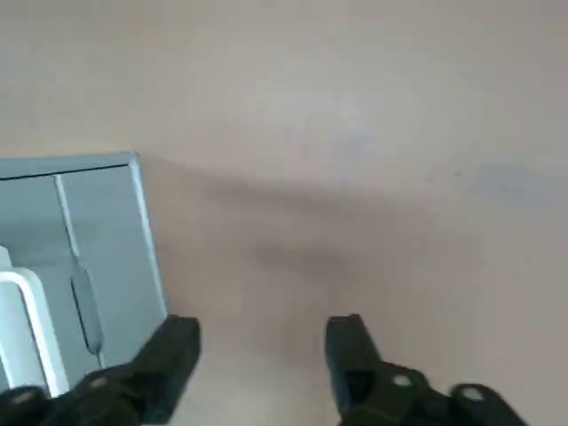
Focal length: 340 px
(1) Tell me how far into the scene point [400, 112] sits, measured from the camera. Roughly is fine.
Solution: 19 in
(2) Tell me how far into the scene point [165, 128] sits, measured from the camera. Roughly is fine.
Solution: 20 in
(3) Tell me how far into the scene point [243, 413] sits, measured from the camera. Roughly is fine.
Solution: 23 in
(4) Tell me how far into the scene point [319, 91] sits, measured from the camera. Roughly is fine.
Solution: 19 in
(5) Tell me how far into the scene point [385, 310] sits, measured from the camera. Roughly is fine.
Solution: 21 in
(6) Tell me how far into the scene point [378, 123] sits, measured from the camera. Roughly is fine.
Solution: 19 in
